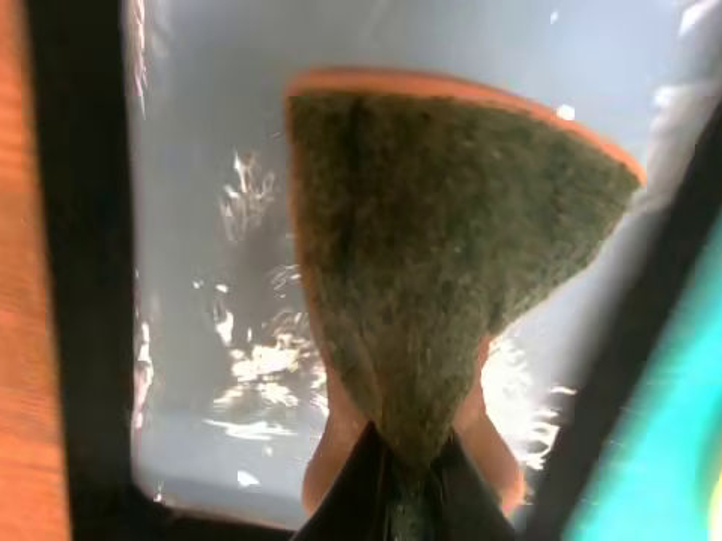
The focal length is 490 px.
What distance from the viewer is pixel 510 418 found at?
203mm

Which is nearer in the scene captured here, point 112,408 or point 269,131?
point 269,131

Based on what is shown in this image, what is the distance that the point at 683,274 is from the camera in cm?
16.9

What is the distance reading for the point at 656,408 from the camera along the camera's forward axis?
0.637ft

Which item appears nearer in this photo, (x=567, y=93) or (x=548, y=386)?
(x=567, y=93)

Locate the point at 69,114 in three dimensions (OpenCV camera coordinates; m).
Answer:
(-0.095, -0.051, 0.169)

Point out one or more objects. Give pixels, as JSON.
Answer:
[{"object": "green-and-orange sponge", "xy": [436, 257]}]

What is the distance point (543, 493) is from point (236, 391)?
146 millimetres

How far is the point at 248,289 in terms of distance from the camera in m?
0.19

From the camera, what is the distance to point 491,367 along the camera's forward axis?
19.3 centimetres

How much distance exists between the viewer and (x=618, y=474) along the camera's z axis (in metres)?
0.21

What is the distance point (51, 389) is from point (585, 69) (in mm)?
247

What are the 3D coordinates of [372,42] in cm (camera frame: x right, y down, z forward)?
(0.4, -7.0, 14.9)

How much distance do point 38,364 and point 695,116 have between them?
0.27m

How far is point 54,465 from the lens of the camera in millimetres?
245

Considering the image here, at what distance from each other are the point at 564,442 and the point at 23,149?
0.24m

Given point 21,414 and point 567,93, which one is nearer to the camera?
point 567,93

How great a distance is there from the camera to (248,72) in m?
0.16
